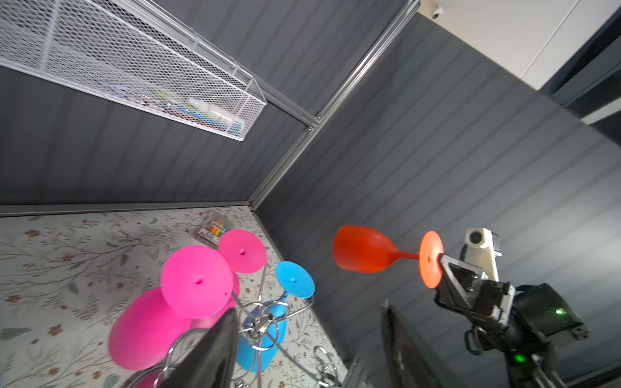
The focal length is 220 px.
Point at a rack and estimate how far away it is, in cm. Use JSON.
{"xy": [81, 43], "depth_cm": 26.2}
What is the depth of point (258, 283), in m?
0.731
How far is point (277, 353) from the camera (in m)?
0.618
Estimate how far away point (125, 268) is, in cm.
50.1
